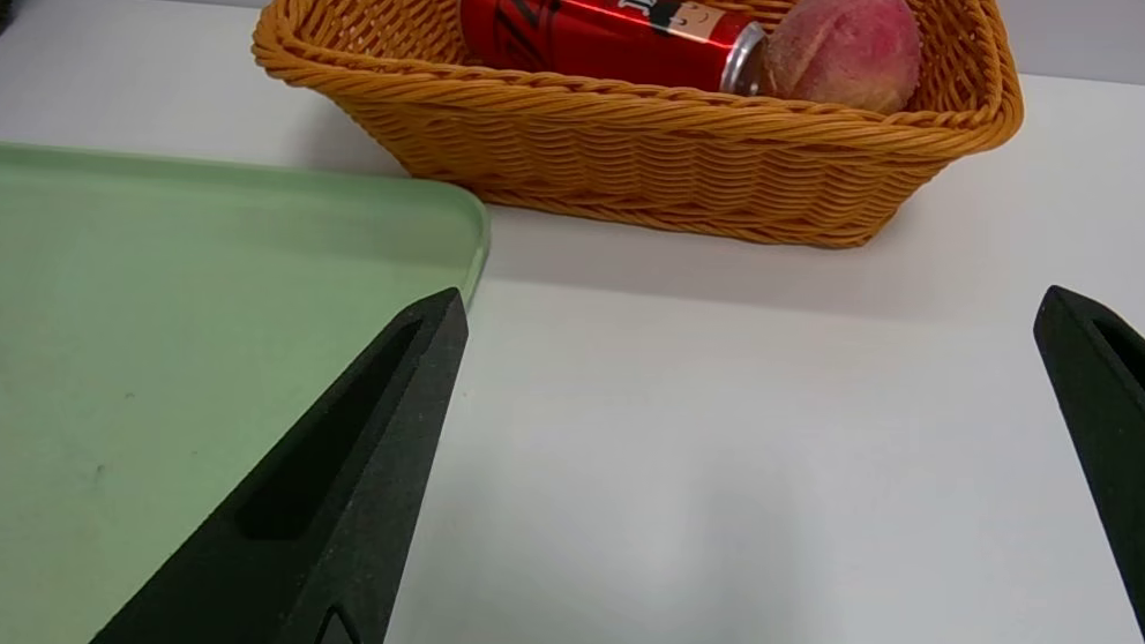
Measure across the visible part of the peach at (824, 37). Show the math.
True span ≈ 6.7 cm
Edge pixels: (773, 30), (920, 51)
Span in pixels = sqrt((920 - 773)^2 + (51 - 30)^2) = 148 px
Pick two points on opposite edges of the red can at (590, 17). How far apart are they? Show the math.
True span ≈ 15.6 cm
Edge pixels: (458, 2), (764, 37)
Span in pixels = sqrt((764 - 458)^2 + (37 - 2)^2) = 308 px
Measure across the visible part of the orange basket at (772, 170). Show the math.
True span ≈ 27.1 cm
Edge pixels: (301, 85), (1018, 85)
Span in pixels = 1018 - 301 = 717 px
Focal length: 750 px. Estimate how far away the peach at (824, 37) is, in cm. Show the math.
Depth = focal length * true span / span in pixels = 750 * 6.7 / 148 = 34.0 cm
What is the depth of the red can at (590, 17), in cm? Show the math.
Depth = focal length * true span / span in pixels = 750 * 15.6 / 308 = 38.0 cm
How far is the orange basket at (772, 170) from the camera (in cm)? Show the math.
Depth = focal length * true span / span in pixels = 750 * 27.1 / 717 = 28.3 cm
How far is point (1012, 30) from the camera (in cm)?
44.7
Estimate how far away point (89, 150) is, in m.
0.359
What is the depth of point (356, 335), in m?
0.307
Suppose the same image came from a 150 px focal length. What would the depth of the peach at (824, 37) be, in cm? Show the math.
Depth = focal length * true span / span in pixels = 150 * 6.7 / 148 = 6.8 cm
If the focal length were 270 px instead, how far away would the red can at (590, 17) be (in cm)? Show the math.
Depth = focal length * true span / span in pixels = 270 * 15.6 / 308 = 13.7 cm
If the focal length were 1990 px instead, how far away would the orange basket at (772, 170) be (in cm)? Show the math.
Depth = focal length * true span / span in pixels = 1990 * 27.1 / 717 = 75.2 cm
